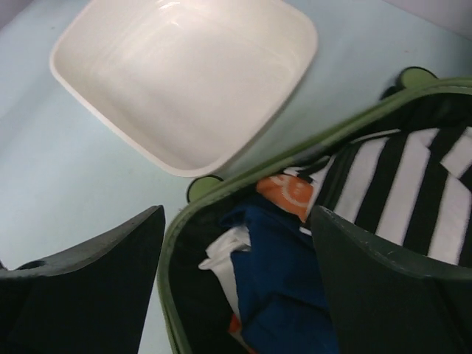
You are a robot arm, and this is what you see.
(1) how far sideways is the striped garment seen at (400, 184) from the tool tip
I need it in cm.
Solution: For the striped garment seen at (400, 184): 13.6 centimeters to the right.
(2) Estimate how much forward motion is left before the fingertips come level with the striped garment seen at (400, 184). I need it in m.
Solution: 0.065 meters ahead.
